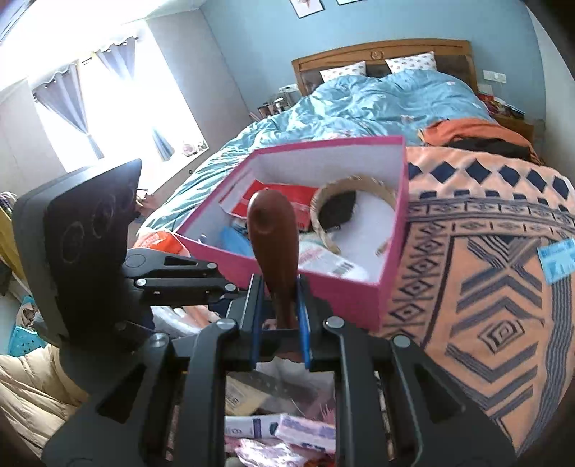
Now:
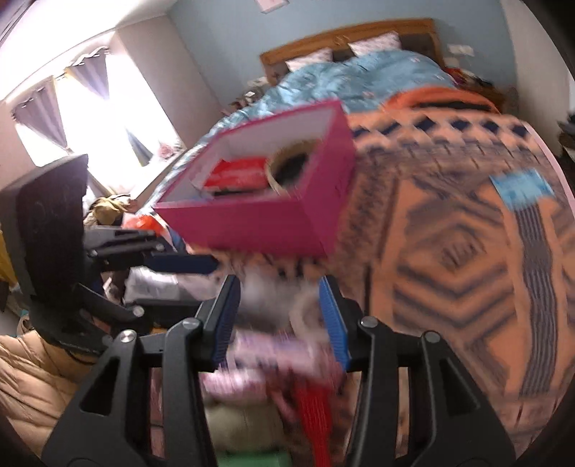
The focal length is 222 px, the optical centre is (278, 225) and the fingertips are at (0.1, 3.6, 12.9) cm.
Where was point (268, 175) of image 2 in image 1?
[312, 214]
